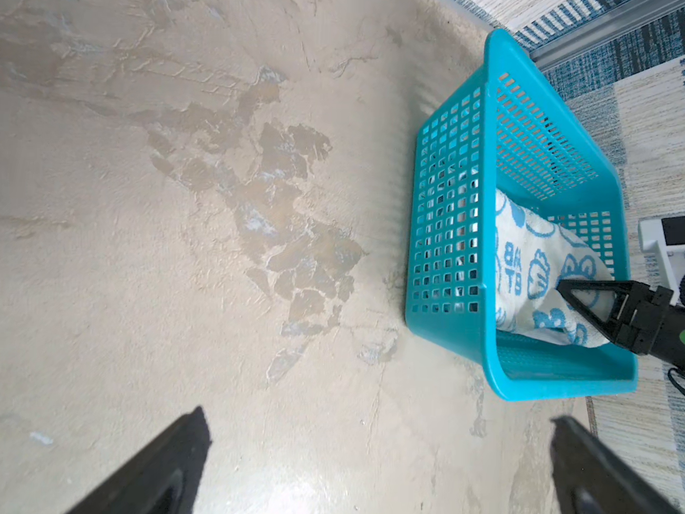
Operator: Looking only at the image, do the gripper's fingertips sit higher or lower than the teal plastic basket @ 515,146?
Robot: lower
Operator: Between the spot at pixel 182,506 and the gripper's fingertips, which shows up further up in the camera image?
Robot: the gripper's fingertips
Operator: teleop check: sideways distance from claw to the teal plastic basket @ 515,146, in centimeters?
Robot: right by 16.0 centimeters
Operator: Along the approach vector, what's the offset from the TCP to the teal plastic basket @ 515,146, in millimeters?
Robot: 335 millimeters
